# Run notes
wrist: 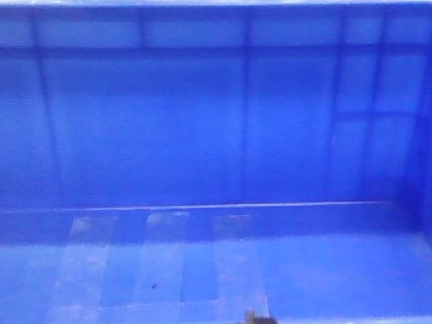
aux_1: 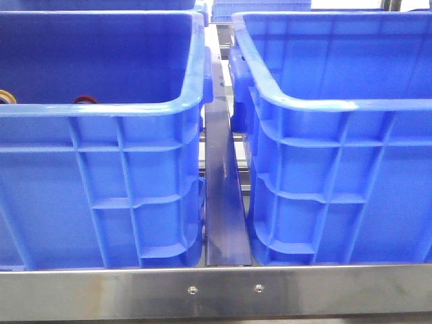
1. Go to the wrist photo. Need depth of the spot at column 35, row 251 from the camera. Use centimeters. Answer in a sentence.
Its depth is about 42.7 centimetres.
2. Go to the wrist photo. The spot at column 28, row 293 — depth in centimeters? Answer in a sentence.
That's 39.0 centimetres.
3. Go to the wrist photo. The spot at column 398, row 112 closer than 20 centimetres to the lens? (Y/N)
N
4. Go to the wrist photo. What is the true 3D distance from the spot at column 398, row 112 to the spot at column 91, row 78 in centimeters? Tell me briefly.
Best guess: 21.2 centimetres.
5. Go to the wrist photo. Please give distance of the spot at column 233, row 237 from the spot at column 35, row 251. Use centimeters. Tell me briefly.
Around 13.5 centimetres, point to point.
